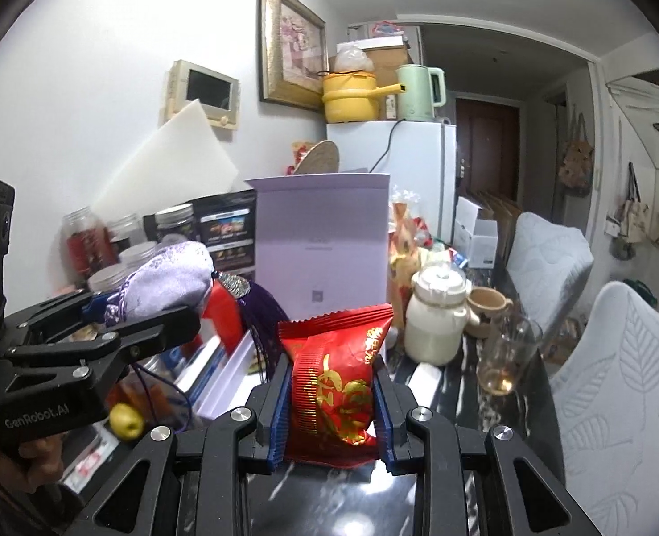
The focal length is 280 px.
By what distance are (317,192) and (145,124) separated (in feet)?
1.295

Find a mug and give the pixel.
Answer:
(484, 305)

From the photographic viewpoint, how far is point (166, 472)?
0.048 m

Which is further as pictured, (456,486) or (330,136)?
(330,136)

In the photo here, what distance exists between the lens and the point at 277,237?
0.455m

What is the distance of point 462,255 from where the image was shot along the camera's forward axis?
817mm

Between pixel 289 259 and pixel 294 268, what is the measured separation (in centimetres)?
1.6

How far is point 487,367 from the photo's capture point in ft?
1.131

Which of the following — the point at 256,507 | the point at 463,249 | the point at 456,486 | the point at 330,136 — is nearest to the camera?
the point at 456,486

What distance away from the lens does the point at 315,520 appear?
0.198 metres

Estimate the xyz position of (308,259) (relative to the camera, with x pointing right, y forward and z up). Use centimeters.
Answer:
(-3.4, 44.7, 1.4)

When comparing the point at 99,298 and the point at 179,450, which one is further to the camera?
the point at 99,298

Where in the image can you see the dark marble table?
[337, 511]

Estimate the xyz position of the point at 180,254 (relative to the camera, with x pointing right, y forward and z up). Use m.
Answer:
(-0.080, 0.133, 0.008)

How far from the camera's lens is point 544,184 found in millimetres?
2316

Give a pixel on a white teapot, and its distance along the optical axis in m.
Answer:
(440, 314), 0.365 m

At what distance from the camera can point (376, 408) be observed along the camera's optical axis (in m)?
0.085

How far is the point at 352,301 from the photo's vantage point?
43.8cm

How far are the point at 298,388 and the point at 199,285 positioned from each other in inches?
2.92

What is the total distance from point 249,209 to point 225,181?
0.776 ft
